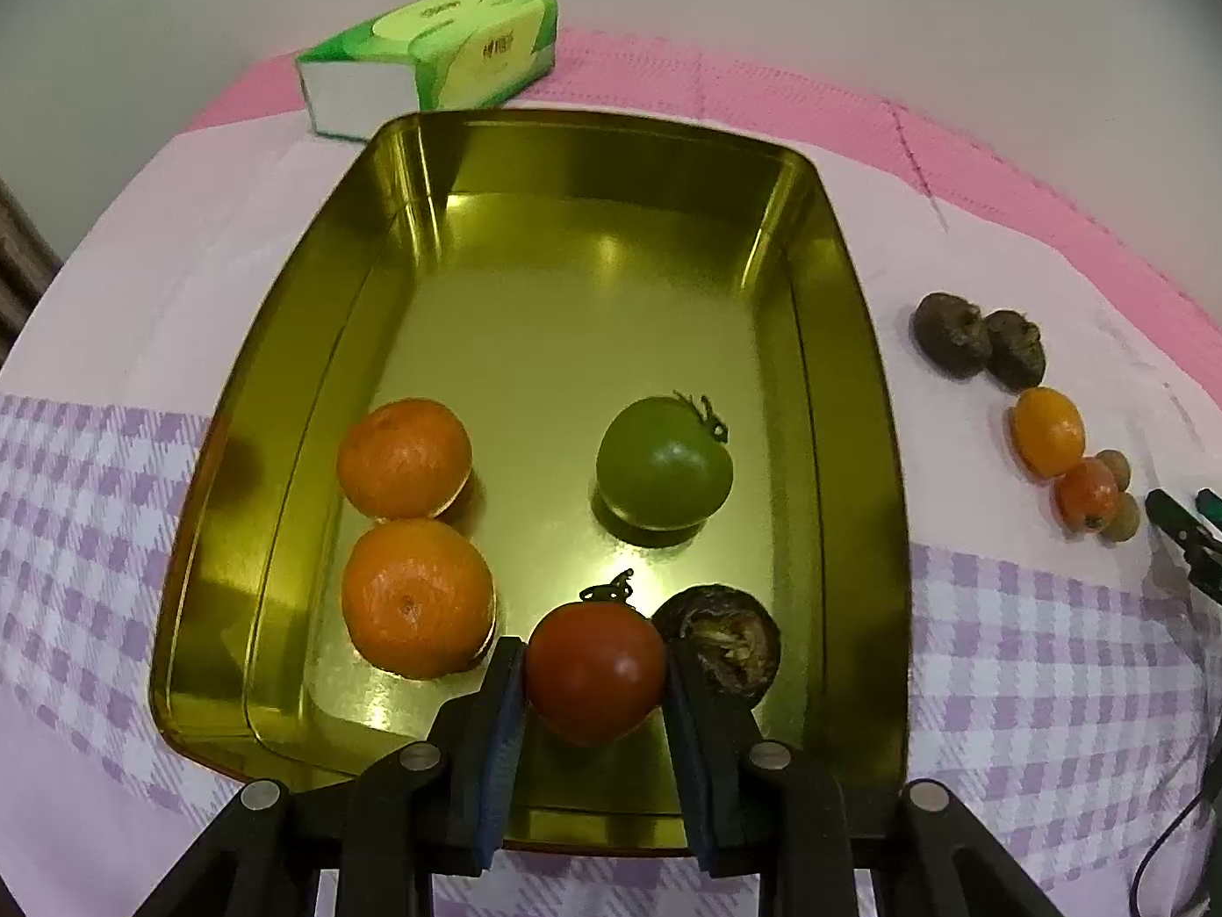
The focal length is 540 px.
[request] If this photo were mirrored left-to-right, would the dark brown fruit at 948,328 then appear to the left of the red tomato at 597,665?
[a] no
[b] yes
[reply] b
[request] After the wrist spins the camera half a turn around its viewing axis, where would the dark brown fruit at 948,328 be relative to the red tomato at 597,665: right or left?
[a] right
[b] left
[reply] b
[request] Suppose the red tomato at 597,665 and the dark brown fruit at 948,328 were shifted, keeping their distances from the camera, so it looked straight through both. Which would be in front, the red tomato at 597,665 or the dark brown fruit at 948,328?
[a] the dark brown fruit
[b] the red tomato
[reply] b
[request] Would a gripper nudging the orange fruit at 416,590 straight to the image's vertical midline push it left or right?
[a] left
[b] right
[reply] b
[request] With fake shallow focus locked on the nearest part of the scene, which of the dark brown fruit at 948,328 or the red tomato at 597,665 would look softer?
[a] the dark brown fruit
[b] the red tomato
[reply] a
